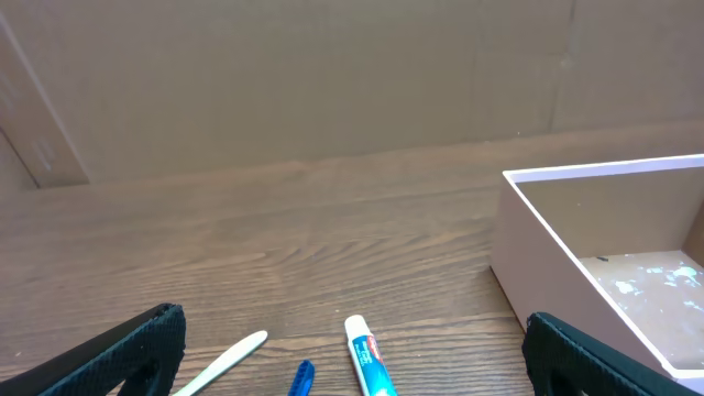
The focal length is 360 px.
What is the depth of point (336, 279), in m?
0.353
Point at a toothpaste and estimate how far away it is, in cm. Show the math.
Pixel: (372, 374)
Edges: (354, 363), (379, 353)
Size in pixels = √((379 − 354)² + (363 − 353)²) = 27 px
True size ≈ 1.9 cm
Distance = focal length × true size ÷ size in pixels = 360 × 1.9 ÷ 27 = 25.3 cm
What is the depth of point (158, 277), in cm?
38.2
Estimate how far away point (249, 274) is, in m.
0.372
